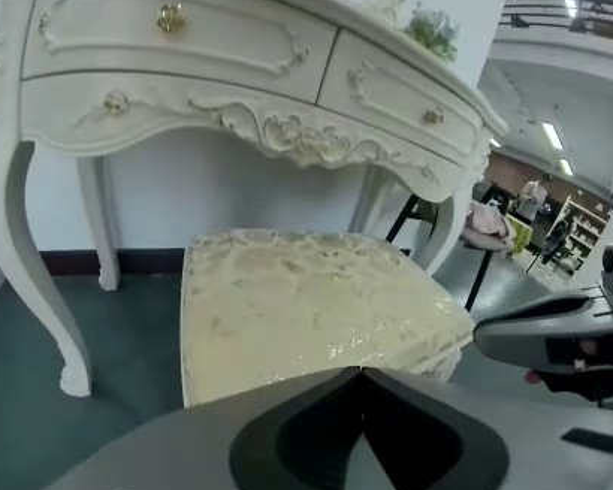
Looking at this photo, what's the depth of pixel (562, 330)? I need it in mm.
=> 71
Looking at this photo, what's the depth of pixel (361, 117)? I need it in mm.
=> 327
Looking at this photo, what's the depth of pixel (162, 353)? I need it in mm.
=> 584
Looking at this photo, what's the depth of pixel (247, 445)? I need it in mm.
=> 48
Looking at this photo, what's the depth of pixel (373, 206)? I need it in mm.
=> 871
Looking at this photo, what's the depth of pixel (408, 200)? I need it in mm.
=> 785
